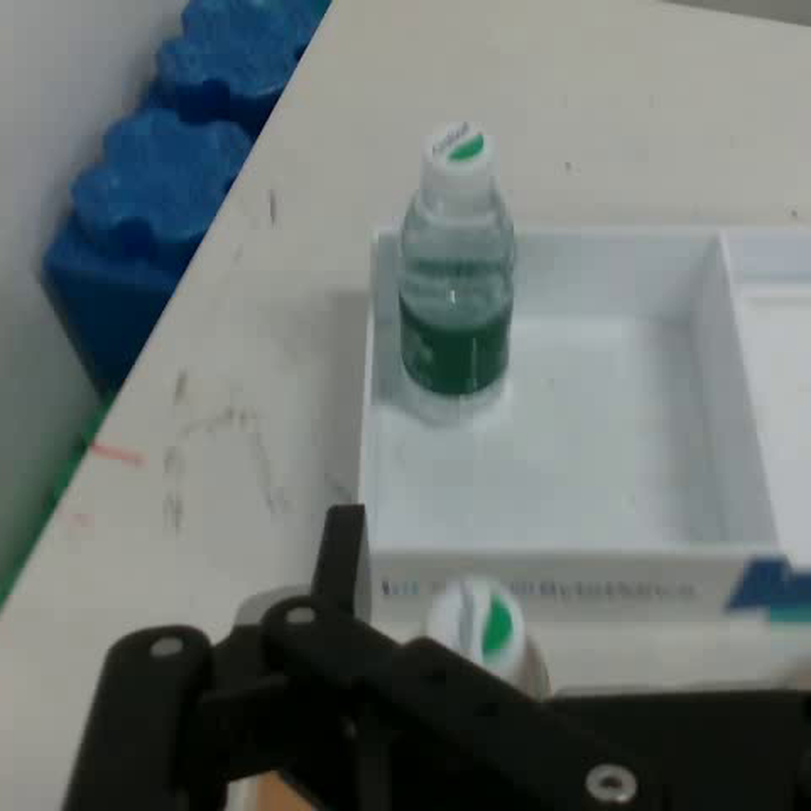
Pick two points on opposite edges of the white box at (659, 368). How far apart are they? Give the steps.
Actual size ≈ 21.0 cm
Edges: (659, 228), (659, 615)
Size in pixels = 615 - 228 = 387 px
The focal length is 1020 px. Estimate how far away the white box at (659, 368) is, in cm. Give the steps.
Distance = focal length * actual size / size in pixels = 1020 * 21.0 / 387 = 55.3 cm
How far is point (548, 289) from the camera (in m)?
0.604
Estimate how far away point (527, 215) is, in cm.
68.4
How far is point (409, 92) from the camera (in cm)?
75.6
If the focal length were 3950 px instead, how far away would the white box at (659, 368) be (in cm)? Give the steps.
Distance = focal length * actual size / size in pixels = 3950 * 21.0 / 387 = 214.3 cm
